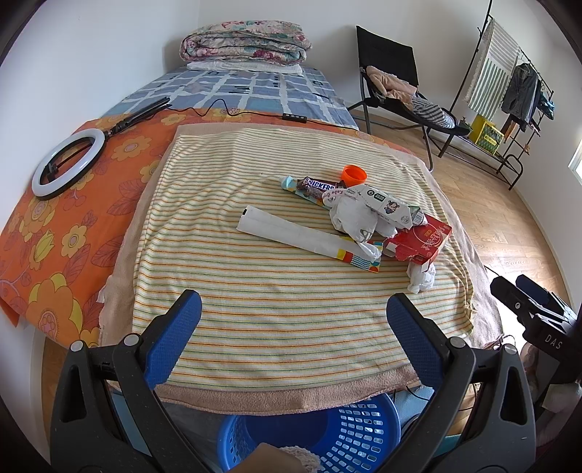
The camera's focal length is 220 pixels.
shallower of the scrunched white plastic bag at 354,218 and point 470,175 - the scrunched white plastic bag at 354,218
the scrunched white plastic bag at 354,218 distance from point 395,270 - 109 millimeters
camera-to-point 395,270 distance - 304 millimeters
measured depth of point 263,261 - 277 millimeters
